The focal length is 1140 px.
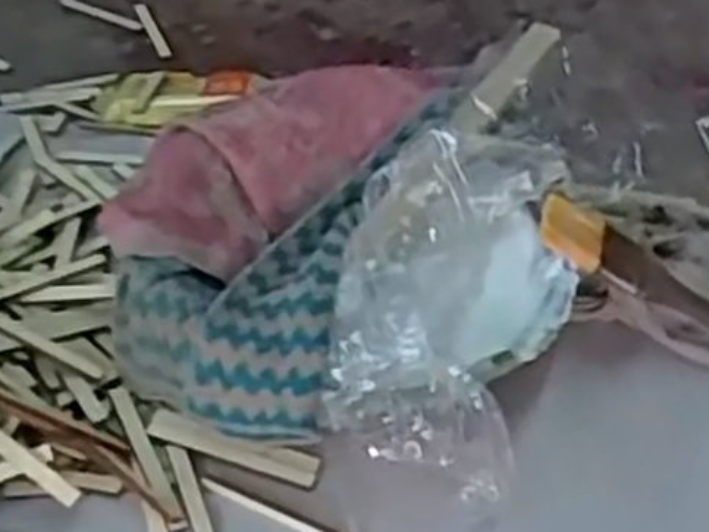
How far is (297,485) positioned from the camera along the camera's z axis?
1.621 feet

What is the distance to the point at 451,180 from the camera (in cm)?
51.9

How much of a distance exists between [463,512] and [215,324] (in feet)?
0.43

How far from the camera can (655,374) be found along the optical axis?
0.54 m

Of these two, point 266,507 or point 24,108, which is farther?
point 24,108

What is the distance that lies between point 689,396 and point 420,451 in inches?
6.64

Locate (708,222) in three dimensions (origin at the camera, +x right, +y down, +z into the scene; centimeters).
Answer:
(19.6, -2.4, 63.3)

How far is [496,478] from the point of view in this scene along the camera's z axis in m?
0.48

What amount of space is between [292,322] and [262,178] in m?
0.11

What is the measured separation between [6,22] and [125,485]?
0.44m

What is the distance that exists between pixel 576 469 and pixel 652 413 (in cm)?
5.5

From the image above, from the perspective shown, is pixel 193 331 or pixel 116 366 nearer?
pixel 193 331

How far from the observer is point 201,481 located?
1.633 ft

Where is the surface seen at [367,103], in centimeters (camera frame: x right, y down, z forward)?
(0.6, -7.9, 56.0)

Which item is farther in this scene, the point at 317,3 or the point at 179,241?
the point at 317,3

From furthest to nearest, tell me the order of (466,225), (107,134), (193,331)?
(107,134)
(466,225)
(193,331)

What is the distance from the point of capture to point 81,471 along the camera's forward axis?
49.4 cm

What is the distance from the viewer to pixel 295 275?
0.47 meters

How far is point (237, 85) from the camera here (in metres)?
0.72

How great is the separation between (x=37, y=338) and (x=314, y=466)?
145 millimetres

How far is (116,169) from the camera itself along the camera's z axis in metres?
0.66

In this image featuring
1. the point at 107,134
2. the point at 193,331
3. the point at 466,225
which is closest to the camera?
the point at 193,331

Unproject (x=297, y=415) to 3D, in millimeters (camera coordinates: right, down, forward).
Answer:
(-21, 55, 421)
